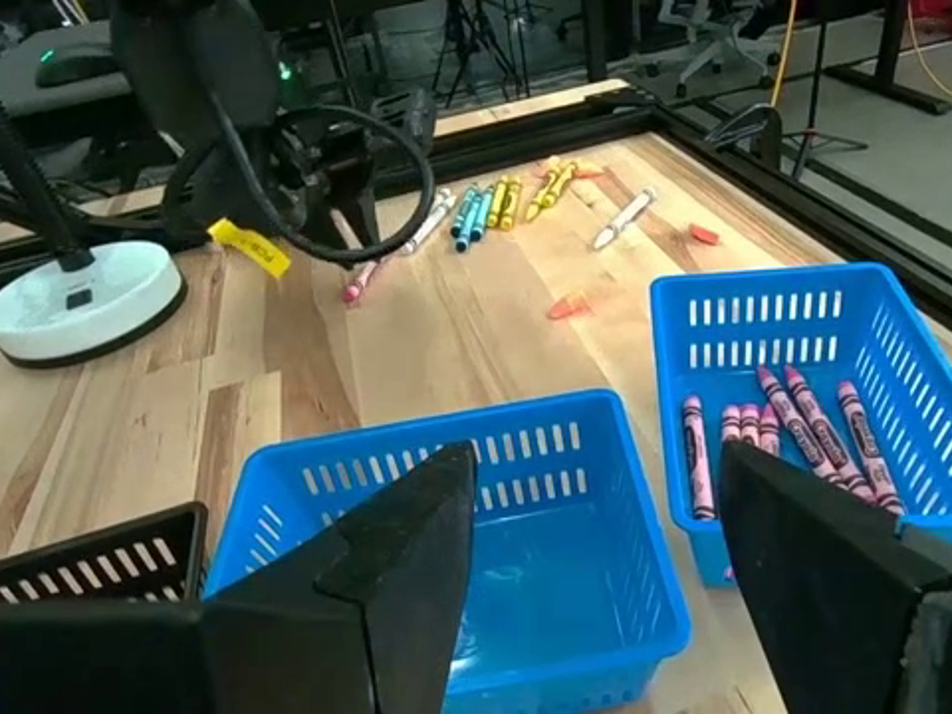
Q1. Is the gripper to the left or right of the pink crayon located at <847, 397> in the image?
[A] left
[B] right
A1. [A] left

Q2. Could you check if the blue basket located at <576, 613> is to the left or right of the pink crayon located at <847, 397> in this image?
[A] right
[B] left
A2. [B] left

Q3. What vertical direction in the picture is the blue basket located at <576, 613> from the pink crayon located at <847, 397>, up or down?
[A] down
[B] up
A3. [A] down

